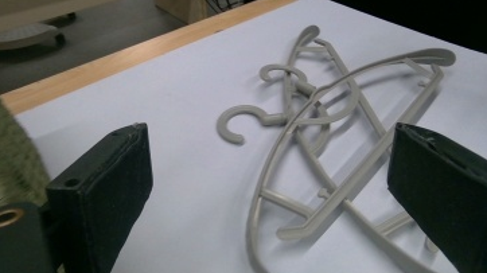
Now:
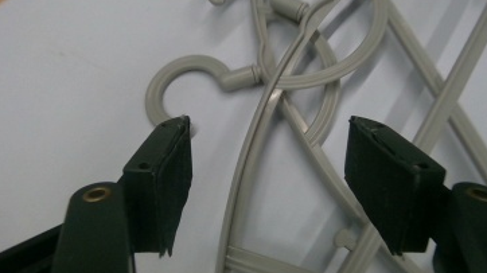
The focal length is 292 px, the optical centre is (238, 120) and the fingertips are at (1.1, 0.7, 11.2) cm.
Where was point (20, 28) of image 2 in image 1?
[145, 79]
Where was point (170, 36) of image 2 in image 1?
[234, 95]
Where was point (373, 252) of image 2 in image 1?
[338, 200]
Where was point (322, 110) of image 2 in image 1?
[318, 141]
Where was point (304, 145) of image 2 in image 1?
[307, 155]
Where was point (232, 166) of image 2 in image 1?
[262, 162]
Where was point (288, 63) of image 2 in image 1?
[301, 113]
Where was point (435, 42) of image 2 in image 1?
[387, 120]
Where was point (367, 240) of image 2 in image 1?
[336, 194]
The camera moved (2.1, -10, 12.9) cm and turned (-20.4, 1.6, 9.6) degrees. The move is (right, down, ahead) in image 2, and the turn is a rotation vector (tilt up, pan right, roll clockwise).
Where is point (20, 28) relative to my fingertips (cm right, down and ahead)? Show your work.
Match in image 1: (145, 79)
Lens distortion: small
Without the rotation = (145, 79) rotated by (20.4, -1.6, -9.6) degrees = (109, -18)
Disparity in x = 109 - 20 = 89 px
Pixels from centre = 109 - 238 = -129 px
Depth = (focal length * move right - pixels from centre * move ahead) / disparity = (292 * 2.1 - (-129) * 12.9) / 89 = (613.2 - (-1664.1)) / 89 = 2277.3 / 89 = 25.6 cm
Right of the camera ~ -19.3 cm
Down from the camera ~ -8.1 cm
Offset = (right, down, depth) - fingertips = (-19.3, -8.1, 25.6) - (1.1, 0.7, 11.2) = (-20.4, -8.8, 14.4) cm
Between the fingers? no
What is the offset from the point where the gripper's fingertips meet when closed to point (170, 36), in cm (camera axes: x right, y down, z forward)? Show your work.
Match in image 1: (234, 95)
Lens distortion: small
Without the rotation = (234, 95) rotated by (20.4, -1.6, -9.6) degrees = (211, -16)
Disparity in y = -16 - 36 = -52 px
Pixels from centre = -16 - 120 = -136 px
Depth = (focal length * move down - pixels from centre * move ahead) / disparity = (292 * (-10) - (-136) * 12.9) / (-52) = (-2920 - (-1754.4)) / (-52) = -1165.6 / (-52) = 22.4 cm
Right of the camera = (x - centre x) * depth / focal length = (170 - 238) * 22.4 / 292 = -5.2 cm
Down from the camera = (y - centre y) * depth / focal length = (36 - 120) * 22.4 / 292 = -6.4 cm
Offset = (right, down, depth) - fingertips = (-5.2, -6.4, 22.4) - (1.1, 0.7, 11.2) = (-6.3, -7.1, 11.2) cm
Between the fingers? no
